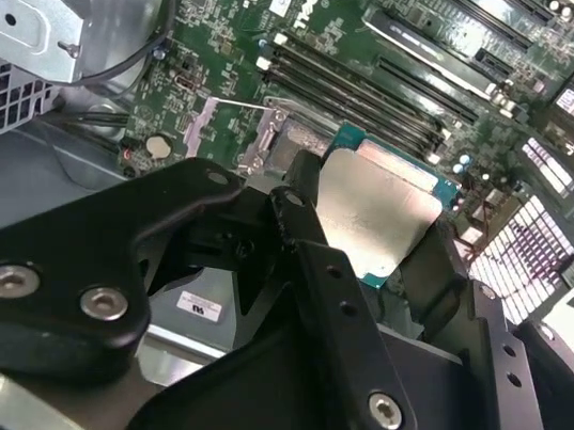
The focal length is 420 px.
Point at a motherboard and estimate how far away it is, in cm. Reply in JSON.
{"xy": [443, 63], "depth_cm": 24.8}
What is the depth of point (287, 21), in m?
0.30
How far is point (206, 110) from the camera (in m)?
0.29
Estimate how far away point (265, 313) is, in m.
0.10
